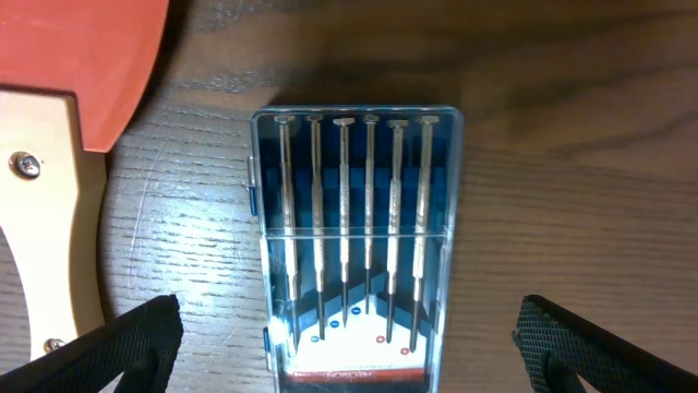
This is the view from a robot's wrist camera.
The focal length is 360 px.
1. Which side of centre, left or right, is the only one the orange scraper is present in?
left
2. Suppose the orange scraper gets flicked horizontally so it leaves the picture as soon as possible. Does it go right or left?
left
